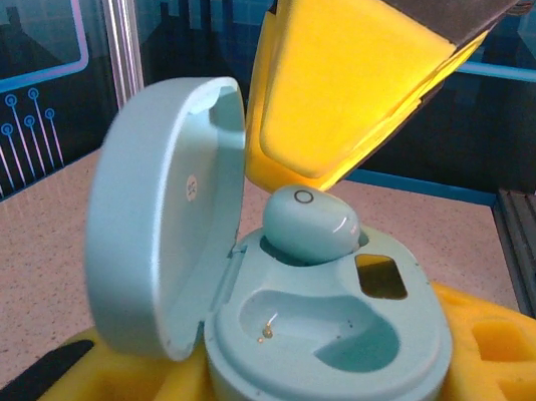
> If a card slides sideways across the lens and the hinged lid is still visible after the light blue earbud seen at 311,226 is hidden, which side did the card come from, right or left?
Right
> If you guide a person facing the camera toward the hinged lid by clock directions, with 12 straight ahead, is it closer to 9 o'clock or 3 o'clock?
3 o'clock
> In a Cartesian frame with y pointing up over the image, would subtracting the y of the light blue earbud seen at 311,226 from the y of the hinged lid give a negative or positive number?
Positive
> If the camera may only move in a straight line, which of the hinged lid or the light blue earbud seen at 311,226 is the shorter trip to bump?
The hinged lid
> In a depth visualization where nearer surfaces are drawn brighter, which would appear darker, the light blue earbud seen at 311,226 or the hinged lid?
The light blue earbud
